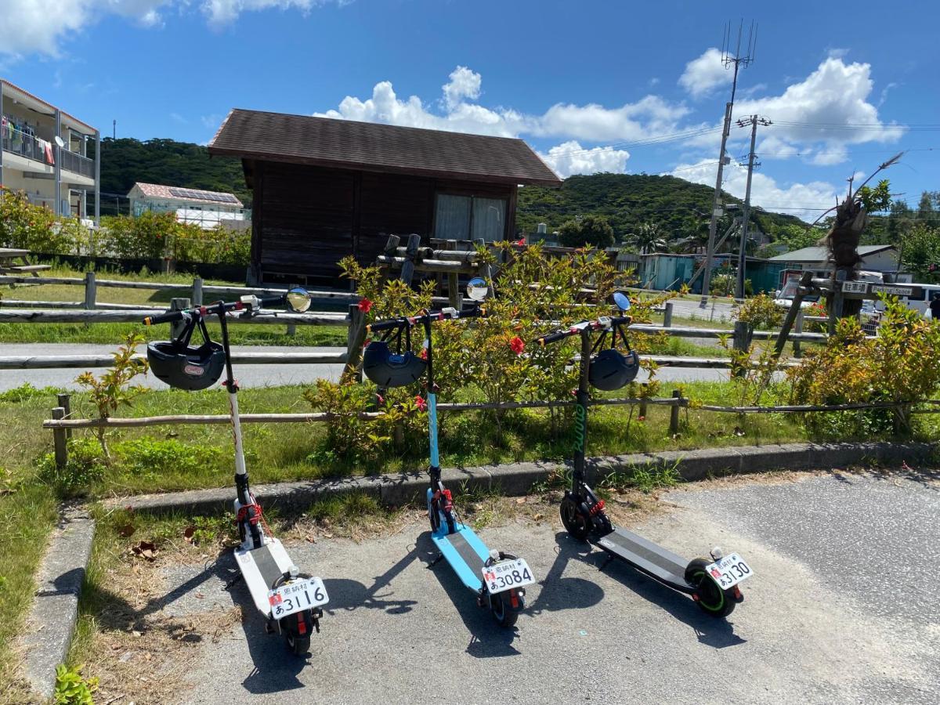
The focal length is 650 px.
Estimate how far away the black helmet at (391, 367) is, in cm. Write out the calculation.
Edge pixels: (363, 364), (427, 364)
Physical span ≈ 35.9 cm
Apparent span = 427 − 363 = 64 px
Depth = focal length × physical span ÷ apparent span = 650 × 35.9 ÷ 64 = 364.6 cm
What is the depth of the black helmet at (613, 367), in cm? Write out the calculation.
Edge pixels: (589, 368), (639, 368)
Physical span ≈ 31.1 cm
Apparent span = 639 − 589 = 50 px
Depth = focal length × physical span ÷ apparent span = 650 × 31.1 ÷ 50 = 404.3 cm
